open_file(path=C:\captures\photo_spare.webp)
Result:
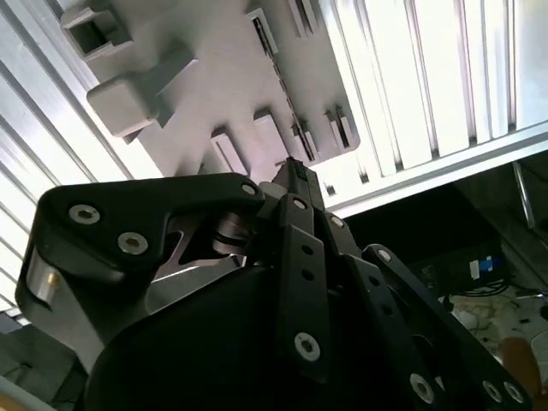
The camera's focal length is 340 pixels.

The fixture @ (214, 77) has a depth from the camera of 12.2 in.
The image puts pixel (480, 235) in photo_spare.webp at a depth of 40.7 in.
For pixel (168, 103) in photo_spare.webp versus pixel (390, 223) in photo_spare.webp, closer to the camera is pixel (168, 103) in photo_spare.webp.
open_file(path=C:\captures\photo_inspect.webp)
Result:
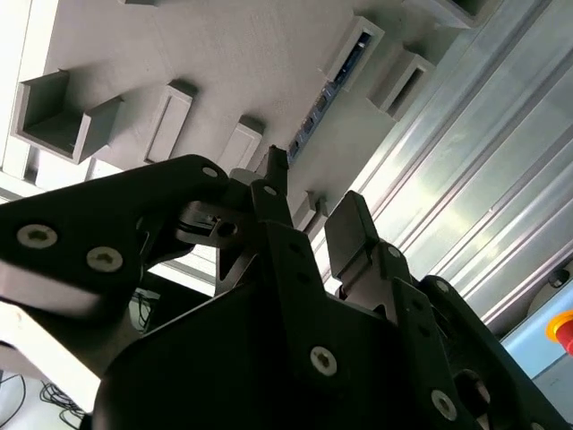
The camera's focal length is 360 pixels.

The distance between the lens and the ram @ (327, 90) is 8.1 in.
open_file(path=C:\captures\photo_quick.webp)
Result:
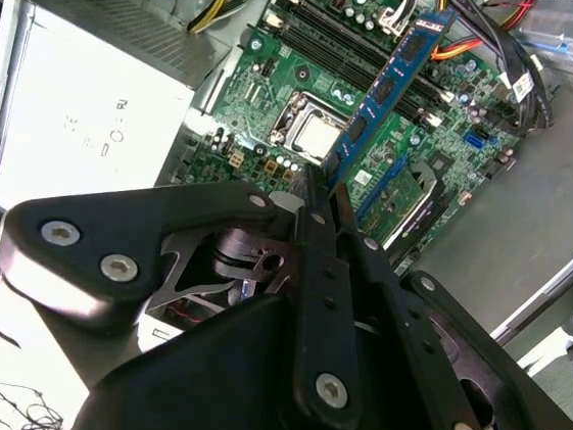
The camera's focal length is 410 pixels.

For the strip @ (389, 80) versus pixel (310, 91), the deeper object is pixel (310, 91).
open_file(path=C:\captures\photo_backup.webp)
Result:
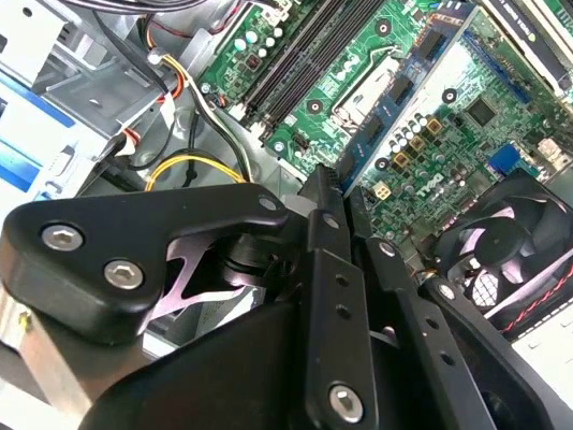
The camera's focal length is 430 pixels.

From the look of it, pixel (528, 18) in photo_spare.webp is 11.5 in from the camera.
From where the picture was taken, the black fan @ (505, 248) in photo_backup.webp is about 10.7 in away.
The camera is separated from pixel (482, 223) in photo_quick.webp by 13.9 in.
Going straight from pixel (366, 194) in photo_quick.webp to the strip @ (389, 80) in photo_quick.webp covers 9.0 in.
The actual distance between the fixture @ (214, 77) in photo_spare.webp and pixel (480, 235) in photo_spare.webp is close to 40.3 in.
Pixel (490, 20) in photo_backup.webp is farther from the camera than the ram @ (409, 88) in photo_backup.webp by 3.1 in.
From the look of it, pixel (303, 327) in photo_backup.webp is 3.1 in from the camera.
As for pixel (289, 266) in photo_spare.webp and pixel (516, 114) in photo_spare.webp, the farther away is pixel (516, 114) in photo_spare.webp.
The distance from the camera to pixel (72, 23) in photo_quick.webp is 7.2 in.
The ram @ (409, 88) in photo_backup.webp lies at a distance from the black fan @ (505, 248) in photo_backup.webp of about 6.4 in.
